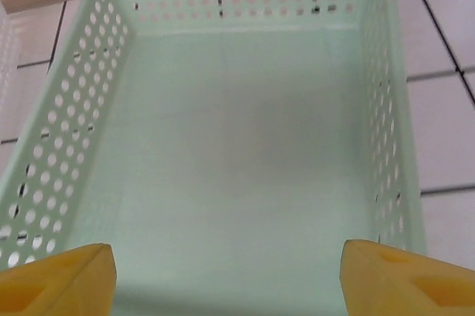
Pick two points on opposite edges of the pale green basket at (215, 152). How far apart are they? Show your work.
True size: about 25.5 cm
Endpoints: (6, 172), (412, 135)
Apparent size = sqrt((412 - 6)^2 + (172 - 135)^2) = 408 px
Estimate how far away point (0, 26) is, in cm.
36.0
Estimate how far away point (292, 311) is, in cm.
23.3
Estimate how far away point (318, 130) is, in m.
0.291
